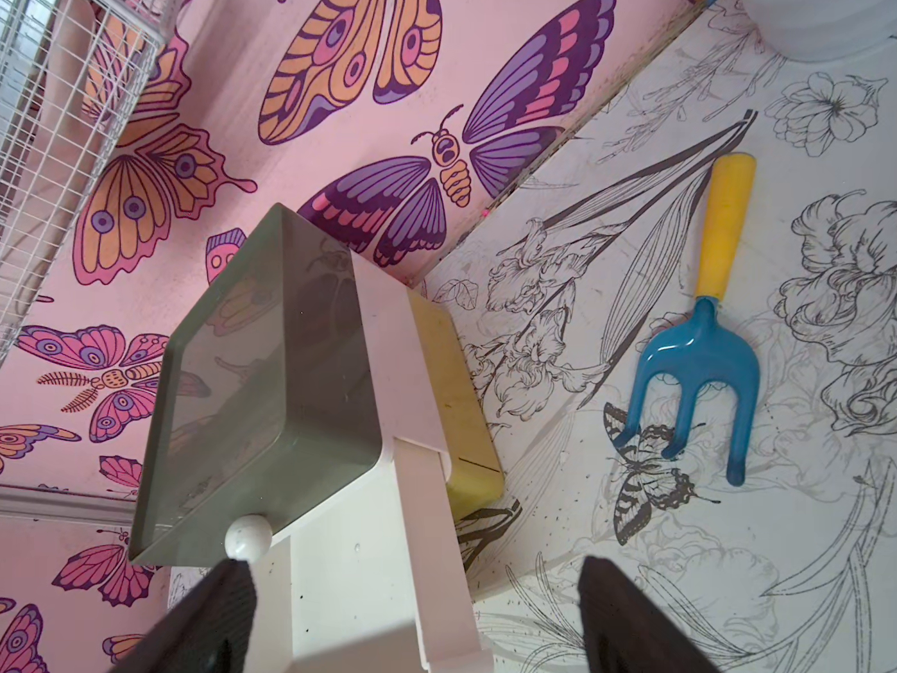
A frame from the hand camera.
How far forward is the yellow handle at (734, 169), measured from the fingertips along where the gripper points? Answer: Roughly 259 millimeters
how much do we shift the wrist sideways to center the fingers on the yellow handle at (734, 169) Answer: 222 millimeters to the right
Vertically, in the tool's frame, how far is it from the tool tip's line to the yellow handle at (734, 169)? Answer: 52 millimeters up
